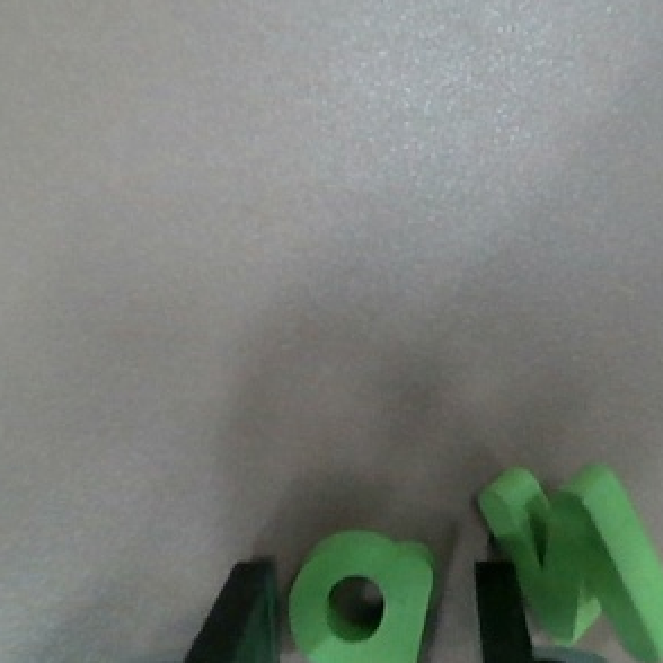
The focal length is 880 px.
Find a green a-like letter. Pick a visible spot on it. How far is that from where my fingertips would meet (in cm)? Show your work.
Where the fingertips would meet: pixel (373, 605), depth ≈ 16.4 cm
Green a-like letter: pixel (377, 650), depth ≈ 15.4 cm
Ahead = object depth − fingertip depth = 15.4 − 16.4 = -1.0 cm
Right of the fingertips ≈ 0.1 cm
Down from the fingertips ≈ 0.5 cm
Distance = √(ahead² + right² + down²) = √((-1.0)² + 0.1² + 0.5²) = 1.1 cm
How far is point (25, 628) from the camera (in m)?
0.158
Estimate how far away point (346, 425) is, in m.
0.158
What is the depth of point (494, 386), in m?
0.159
